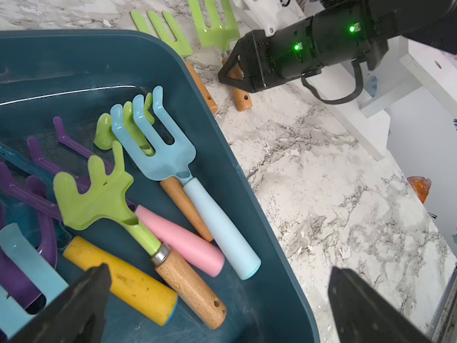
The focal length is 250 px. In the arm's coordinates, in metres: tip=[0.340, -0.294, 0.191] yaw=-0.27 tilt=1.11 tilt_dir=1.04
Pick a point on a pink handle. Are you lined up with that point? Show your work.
Pink handle: at (203, 254)
Going straight down, the gripper lands at: (132, 295)
Error right in the image ≈ 0.063 m
Error up in the image ≈ 0.034 m
Image right, in the arm's axes = (cos(yaw), sin(yaw)) = (cos(-0.27), sin(-0.27)) = (0.964, -0.267)
Image up, in the arm's axes = (-sin(yaw), cos(yaw)) = (0.267, 0.964)
Move = error right · image right + error up · image up = 0.063 · (0.964, -0.267) + 0.034 · (0.267, 0.964) = (0.070, 0.016) m
New position = tip + move = (0.340, -0.294) + (0.070, 0.016) = (0.410, -0.278) m
Distance to move = √(0.070² + 0.016²) = 0.072 m
Lined up (within 0.02 m)? 0.072 ≥ 0.02, so no
